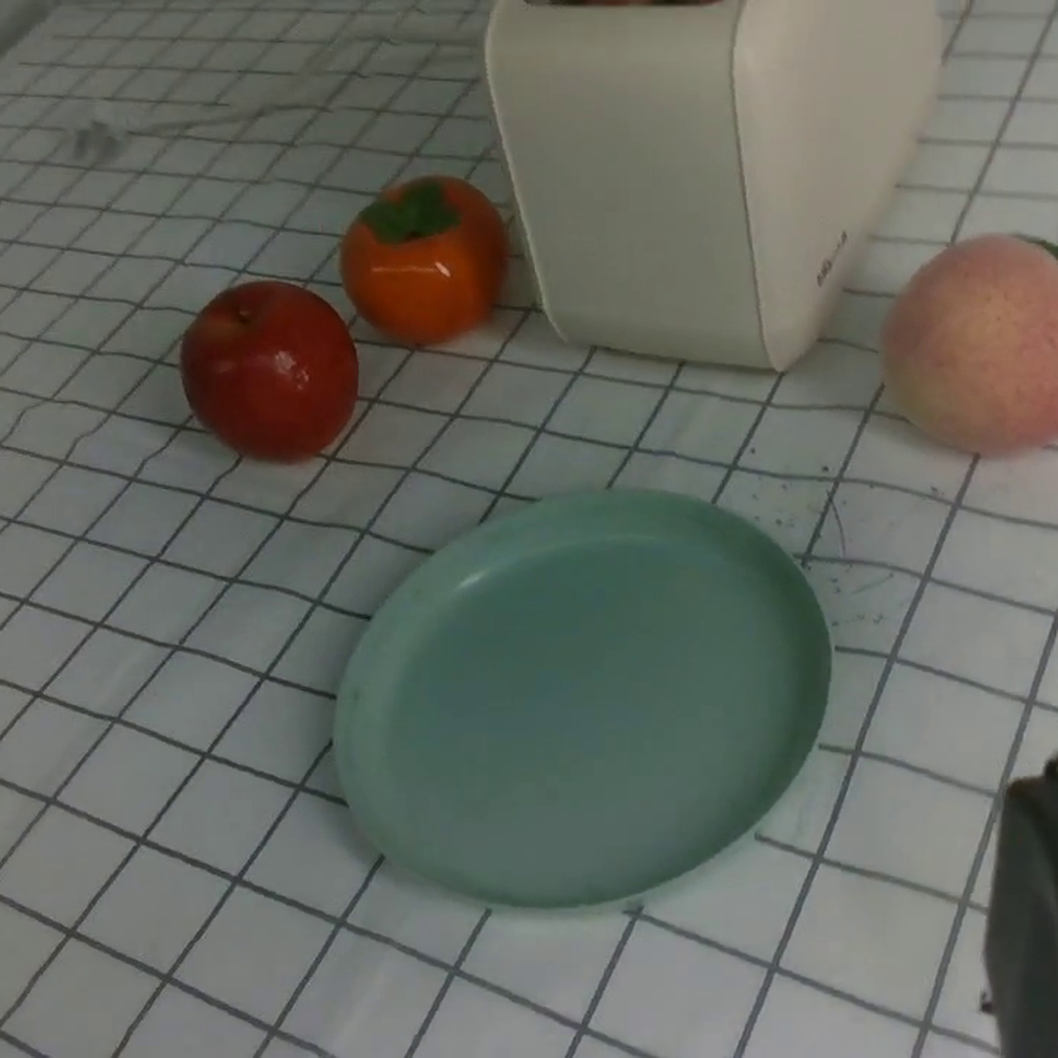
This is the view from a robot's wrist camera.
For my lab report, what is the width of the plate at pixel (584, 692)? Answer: 187 mm
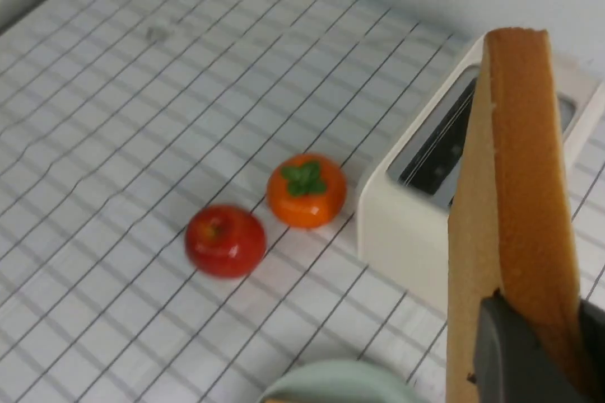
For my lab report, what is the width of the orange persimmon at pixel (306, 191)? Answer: 84 mm
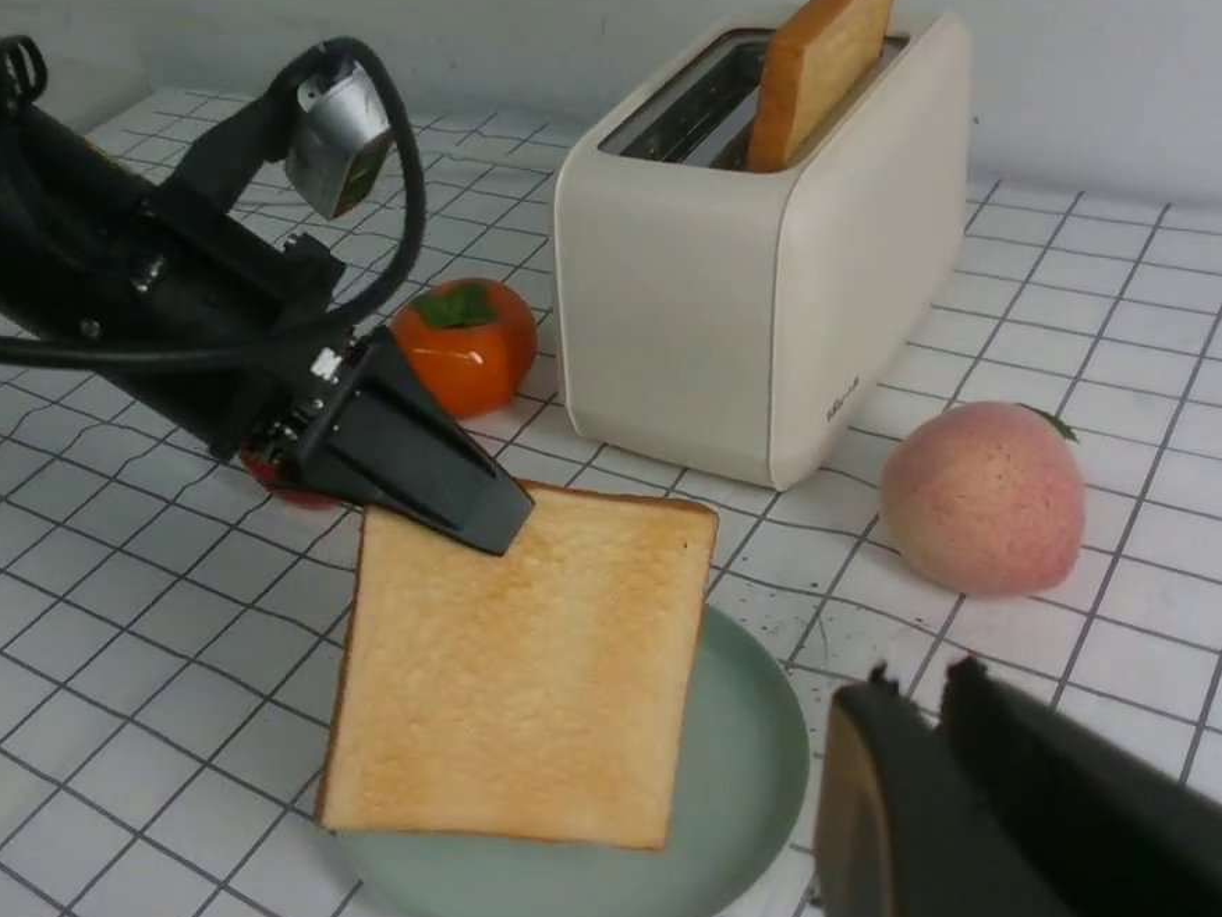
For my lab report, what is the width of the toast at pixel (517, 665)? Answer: 116 mm
